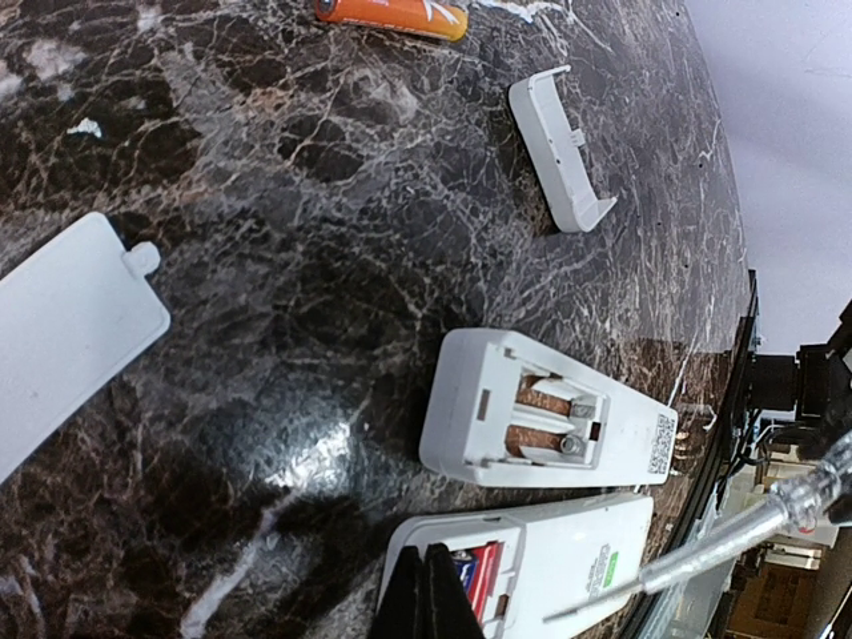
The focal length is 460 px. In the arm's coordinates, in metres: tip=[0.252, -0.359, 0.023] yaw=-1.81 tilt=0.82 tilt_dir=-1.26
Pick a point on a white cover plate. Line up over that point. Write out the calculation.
White cover plate: pixel (77, 313)
Going straight down, the gripper lands at: (387, 542)
Offset right in the image ≈ -0.062 m
Offset up in the image ≈ 0.058 m
Image right, in the arm's axes = (cos(yaw), sin(yaw)) = (cos(-1.81), sin(-1.81)) = (-0.237, -0.972)
Image up, in the arm's axes = (-sin(yaw), cos(yaw)) = (0.972, -0.237)
Move = offset right × image right + offset up × image up = -0.062 × (-0.237, -0.972) + 0.058 × (0.972, -0.237) = (0.071, 0.047) m
Goal = tip + move = (0.252, -0.359) + (0.071, 0.047) = (0.323, -0.312) m
Distance to move = √(0.071² + 0.047²) = 0.085 m
Lined up already (within 0.02 m)? 0.085 ≥ 0.02, so no
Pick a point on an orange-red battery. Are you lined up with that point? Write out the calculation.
Orange-red battery: pixel (416, 16)
Going straight down, the gripper lands at: (387, 542)
Offset right in the image ≈ 0.004 m
Offset up in the image ≈ 0.129 m
Image right, in the arm's axes = (cos(yaw), sin(yaw)) = (cos(-1.81), sin(-1.81)) = (-0.237, -0.972)
Image up, in the arm's axes = (-sin(yaw), cos(yaw)) = (0.972, -0.237)
Move = offset right × image right + offset up × image up = 0.004 × (-0.237, -0.972) + 0.129 × (0.972, -0.237) = (0.124, -0.034) m
Goal = tip + move = (0.252, -0.359) + (0.124, -0.034) = (0.376, -0.393) m
Distance to move = √(0.124² + (-0.034)²) = 0.129 m
Lined up (within 0.02 m)? 0.129 ≥ 0.02, so no
